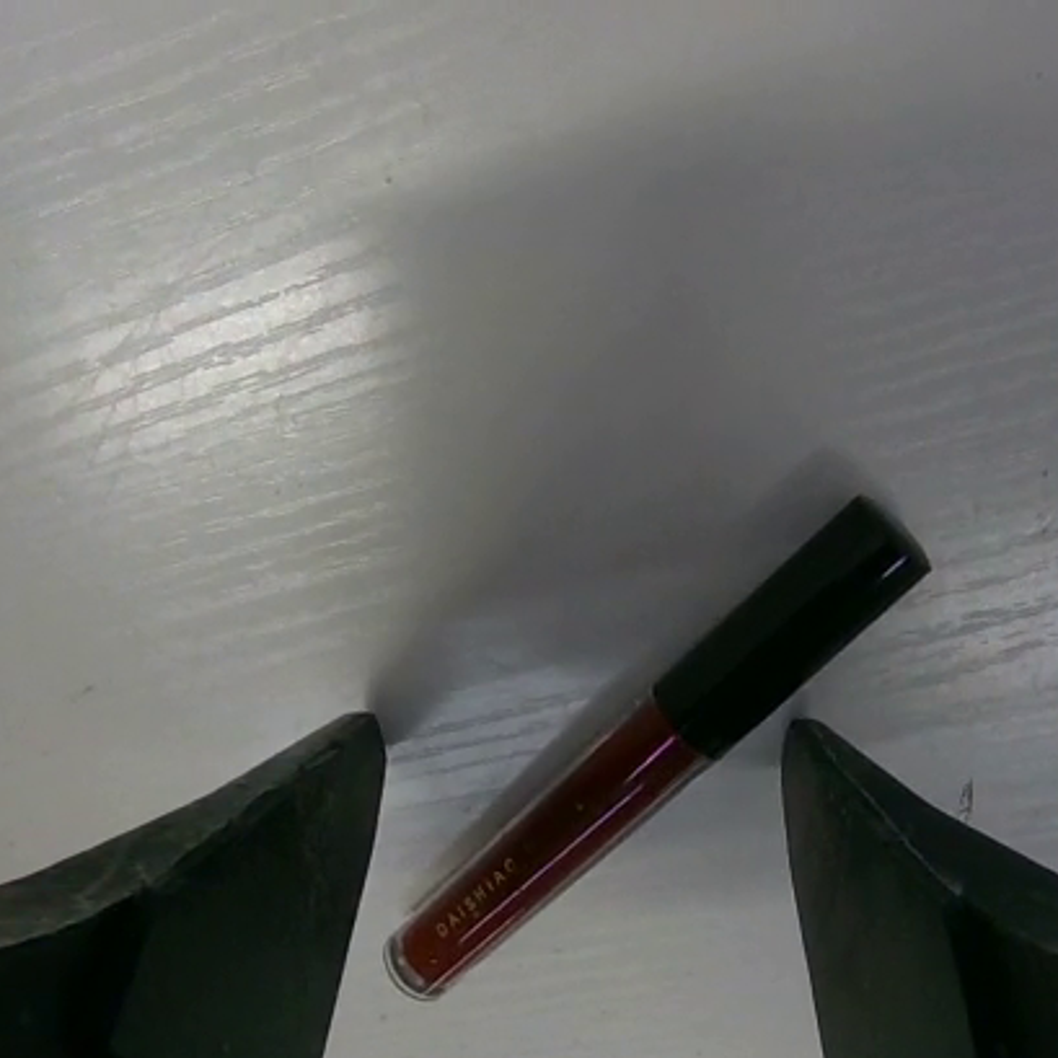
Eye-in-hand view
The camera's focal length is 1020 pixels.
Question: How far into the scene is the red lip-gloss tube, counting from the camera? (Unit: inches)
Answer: 5.0

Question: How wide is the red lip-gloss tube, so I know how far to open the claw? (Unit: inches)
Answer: 0.5

